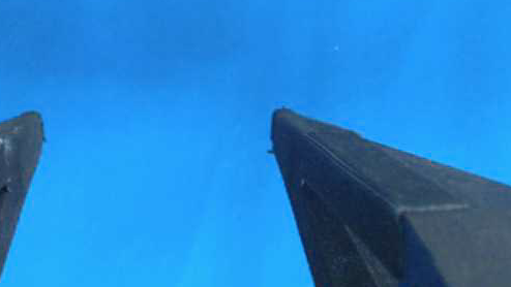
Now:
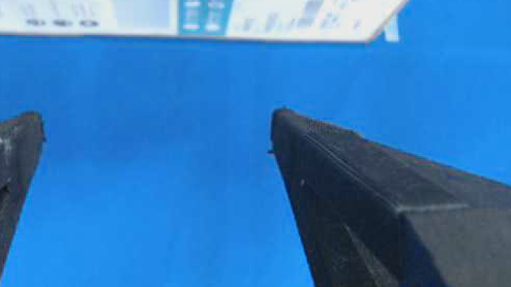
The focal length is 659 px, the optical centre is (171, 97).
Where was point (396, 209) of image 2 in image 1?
on the gripper
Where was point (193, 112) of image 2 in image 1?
[241, 25]
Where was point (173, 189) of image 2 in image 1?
[212, 116]
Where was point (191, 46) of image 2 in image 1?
out of view
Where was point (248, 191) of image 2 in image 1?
hidden
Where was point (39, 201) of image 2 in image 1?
[57, 124]
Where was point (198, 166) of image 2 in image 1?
[242, 91]
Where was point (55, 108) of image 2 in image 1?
[76, 14]
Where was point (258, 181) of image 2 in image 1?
[312, 111]
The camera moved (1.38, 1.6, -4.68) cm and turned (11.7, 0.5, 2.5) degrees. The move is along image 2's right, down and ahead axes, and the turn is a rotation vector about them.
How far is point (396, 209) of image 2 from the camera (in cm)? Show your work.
Match in image 1: it moves with the camera, so can't triangulate
Depth by eye ≈ 9.6 cm
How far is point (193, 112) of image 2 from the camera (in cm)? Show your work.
Match in image 1: (241, 25)
Lens distortion: small
Corrected for the turn = (241, 25) rotated by (-11.7, -0.5, -2.5) degrees = (235, 157)
Shift in y = 157 - 112 = 45 px
Pixels from centre = 157 - 97 = 60 px
Depth = (focal length * move down - pixels from centre * move ahead) / shift = (659 * 1.6 - 60 * (-4.68)) / 45 = (1054.4 - (-280.8)) / 45 = 1335.2 / 45 = 29.7 cm
